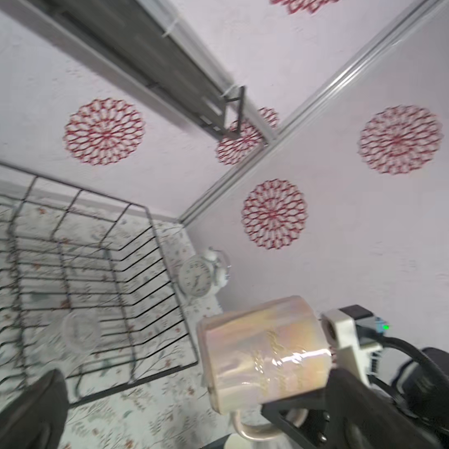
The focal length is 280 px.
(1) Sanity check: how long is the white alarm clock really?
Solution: 6.0 inches
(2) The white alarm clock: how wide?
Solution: 4.2 inches
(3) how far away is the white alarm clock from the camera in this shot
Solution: 29.1 inches
